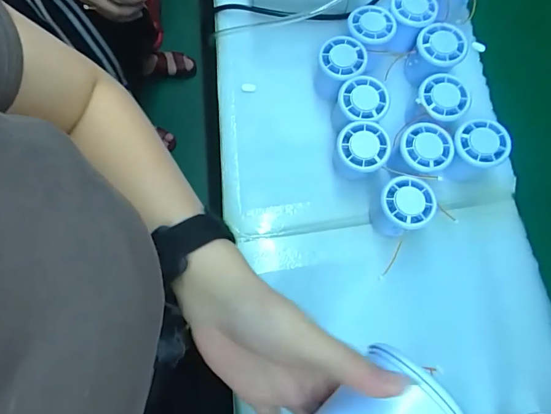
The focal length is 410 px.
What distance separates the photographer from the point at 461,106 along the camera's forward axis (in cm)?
46.8

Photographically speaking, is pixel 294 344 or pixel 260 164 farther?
pixel 260 164

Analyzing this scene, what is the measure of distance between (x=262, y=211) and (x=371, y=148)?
0.141 m

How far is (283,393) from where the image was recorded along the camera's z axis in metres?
0.239

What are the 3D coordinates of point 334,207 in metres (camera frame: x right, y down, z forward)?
(0.068, 0.000, 0.486)

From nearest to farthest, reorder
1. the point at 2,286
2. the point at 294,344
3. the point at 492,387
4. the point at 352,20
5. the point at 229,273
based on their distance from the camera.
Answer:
the point at 2,286 → the point at 294,344 → the point at 229,273 → the point at 492,387 → the point at 352,20

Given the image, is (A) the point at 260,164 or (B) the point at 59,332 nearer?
(B) the point at 59,332

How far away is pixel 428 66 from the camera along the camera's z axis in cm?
49.6

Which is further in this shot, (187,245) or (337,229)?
(337,229)

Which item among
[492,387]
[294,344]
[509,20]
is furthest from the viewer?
[509,20]

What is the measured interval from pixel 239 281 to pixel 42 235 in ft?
0.344

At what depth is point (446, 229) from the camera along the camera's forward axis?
1.537 ft

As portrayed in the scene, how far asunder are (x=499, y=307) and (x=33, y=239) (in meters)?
0.452

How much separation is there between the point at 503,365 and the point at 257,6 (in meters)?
0.510

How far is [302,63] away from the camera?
20.13 inches

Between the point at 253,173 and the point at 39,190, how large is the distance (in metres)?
0.347

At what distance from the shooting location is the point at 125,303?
175 mm

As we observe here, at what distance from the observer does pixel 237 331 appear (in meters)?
0.208

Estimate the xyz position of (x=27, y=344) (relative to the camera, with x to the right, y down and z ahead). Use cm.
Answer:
(-8.8, 4.9, 13.8)

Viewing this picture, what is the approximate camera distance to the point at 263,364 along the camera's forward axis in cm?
22.4

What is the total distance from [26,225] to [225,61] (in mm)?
432

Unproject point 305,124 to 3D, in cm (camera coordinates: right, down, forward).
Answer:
(3.6, -10.2, 50.3)

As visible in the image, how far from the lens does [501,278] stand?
451 millimetres
